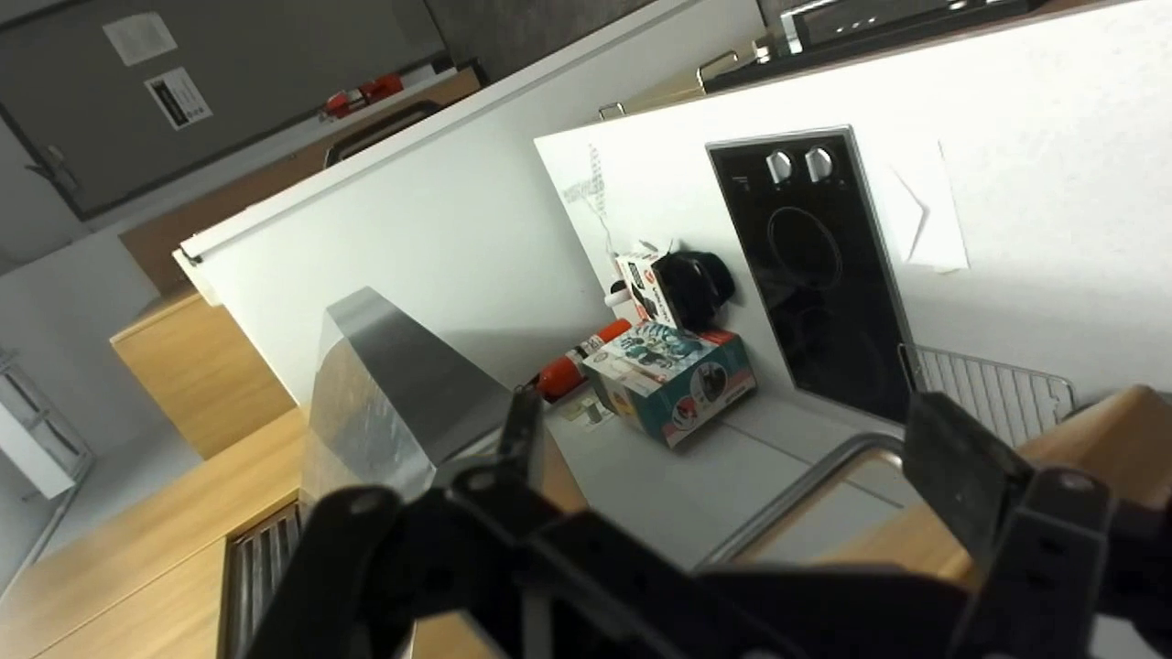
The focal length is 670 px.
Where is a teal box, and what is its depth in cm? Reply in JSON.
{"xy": [669, 373], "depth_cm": 132.5}
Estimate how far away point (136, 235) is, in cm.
329.9
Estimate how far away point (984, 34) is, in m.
0.657
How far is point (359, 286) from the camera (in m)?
1.604
